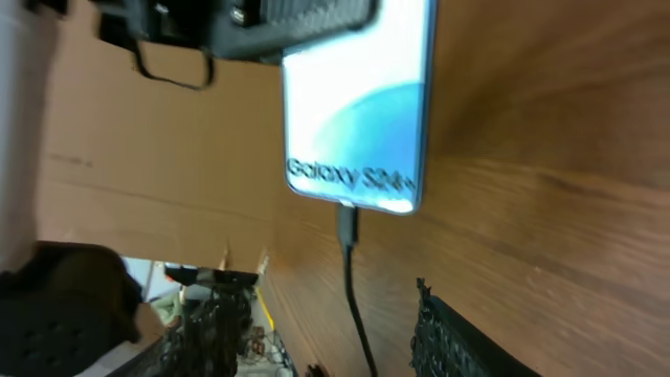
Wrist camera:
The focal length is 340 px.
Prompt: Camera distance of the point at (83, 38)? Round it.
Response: Somewhere near 0.69 metres.

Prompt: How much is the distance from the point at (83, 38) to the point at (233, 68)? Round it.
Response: Straight line: 0.30 metres.

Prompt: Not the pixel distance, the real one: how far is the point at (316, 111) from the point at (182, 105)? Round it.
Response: About 0.72 metres apart.

